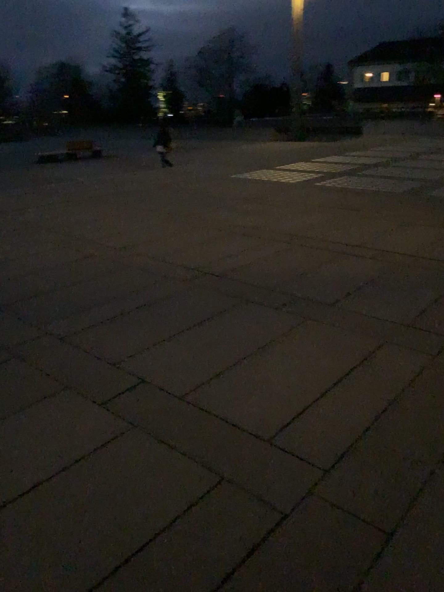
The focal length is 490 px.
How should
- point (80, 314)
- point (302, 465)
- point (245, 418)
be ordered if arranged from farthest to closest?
point (80, 314)
point (245, 418)
point (302, 465)

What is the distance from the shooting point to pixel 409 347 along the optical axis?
400cm

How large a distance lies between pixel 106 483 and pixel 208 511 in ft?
1.91

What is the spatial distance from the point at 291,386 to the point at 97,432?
1.36m

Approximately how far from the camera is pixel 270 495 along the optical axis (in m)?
2.52

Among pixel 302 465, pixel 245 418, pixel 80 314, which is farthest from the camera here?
pixel 80 314

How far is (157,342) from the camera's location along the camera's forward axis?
4188 mm

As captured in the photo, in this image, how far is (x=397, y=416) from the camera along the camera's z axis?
3.13m

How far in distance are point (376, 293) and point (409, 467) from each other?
2.54m

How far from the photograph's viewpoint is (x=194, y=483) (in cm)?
261

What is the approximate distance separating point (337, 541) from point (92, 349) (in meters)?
2.53

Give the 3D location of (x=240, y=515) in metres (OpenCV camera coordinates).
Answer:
(0.09, 1.10, 2.40)

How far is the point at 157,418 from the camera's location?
3170 millimetres

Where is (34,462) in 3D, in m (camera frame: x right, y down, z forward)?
(-1.05, 0.98, 2.79)

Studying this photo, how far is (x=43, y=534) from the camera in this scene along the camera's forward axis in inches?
91.4

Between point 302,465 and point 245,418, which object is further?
point 245,418

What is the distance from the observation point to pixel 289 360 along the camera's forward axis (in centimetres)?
385

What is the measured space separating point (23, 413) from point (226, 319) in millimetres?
1994

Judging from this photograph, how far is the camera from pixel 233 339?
420 centimetres

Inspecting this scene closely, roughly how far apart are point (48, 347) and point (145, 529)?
2225mm

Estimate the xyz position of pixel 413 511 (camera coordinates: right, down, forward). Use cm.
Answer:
(94, 108, 239)
